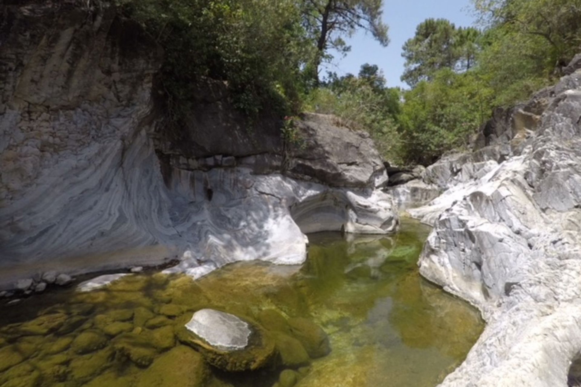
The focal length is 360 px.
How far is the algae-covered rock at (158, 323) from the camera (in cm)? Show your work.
Edges: (145, 327), (171, 319)
True span: about 35.5 cm
Span in pixels = sqrt((171 - 145)^2 + (327 - 319)^2) = 27 px
Distance from the camera = focal length * true span / span in pixels = 360 * 35.5 / 27 = 473.3 cm
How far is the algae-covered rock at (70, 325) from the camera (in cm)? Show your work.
Edges: (56, 334), (82, 317)
True span: about 39.1 cm
Span in pixels = sqrt((82 - 56)^2 + (334 - 317)^2) = 31 px
Distance from the camera = focal length * true span / span in pixels = 360 * 39.1 / 31 = 454.1 cm
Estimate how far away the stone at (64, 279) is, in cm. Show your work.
Edges: (55, 279), (72, 279)
True span: about 25.8 cm
Span in pixels = 72 - 55 = 17 px
Distance from the camera = focal length * true span / span in pixels = 360 * 25.8 / 17 = 546.4 cm
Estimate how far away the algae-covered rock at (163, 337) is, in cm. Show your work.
Edges: (164, 326), (164, 350)
True span: about 28.8 cm
Span in pixels = 350 - 326 = 24 px
Distance from the camera = focal length * true span / span in pixels = 360 * 28.8 / 24 = 432.0 cm
